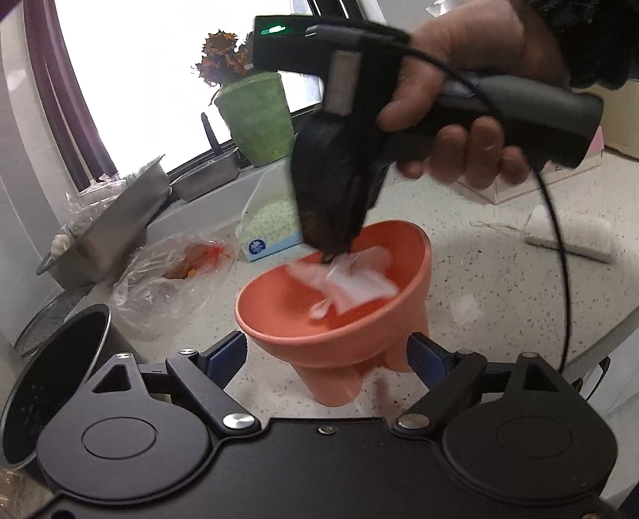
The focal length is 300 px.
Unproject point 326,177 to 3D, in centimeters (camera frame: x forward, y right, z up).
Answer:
(14.5, 0.0, 4.3)

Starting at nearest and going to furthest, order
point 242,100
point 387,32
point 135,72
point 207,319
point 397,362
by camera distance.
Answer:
point 387,32, point 397,362, point 207,319, point 242,100, point 135,72

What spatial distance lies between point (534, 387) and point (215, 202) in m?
0.529

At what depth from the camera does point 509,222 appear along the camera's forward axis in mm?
312

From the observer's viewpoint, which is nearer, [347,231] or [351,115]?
[351,115]

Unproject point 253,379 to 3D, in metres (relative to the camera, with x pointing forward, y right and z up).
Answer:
(0.256, -0.068, -0.108)

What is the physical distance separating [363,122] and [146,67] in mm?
741

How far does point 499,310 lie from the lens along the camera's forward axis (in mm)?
222

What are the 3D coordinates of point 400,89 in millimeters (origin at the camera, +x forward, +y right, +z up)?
(123, 35, 83)

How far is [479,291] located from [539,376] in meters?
0.190

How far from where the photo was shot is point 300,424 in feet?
0.201

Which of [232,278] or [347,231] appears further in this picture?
[232,278]

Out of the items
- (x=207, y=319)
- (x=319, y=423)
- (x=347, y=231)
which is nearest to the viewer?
(x=319, y=423)

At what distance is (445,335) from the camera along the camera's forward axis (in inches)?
8.88

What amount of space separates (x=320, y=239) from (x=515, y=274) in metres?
0.199

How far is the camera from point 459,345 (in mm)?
212

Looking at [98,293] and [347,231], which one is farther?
[98,293]

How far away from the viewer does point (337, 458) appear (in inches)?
1.99

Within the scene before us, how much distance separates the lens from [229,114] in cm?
44.8

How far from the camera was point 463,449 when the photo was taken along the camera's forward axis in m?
0.048

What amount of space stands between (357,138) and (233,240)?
40.1cm

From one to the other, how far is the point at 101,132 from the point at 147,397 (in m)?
0.856

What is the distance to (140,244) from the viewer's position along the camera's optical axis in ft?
1.622
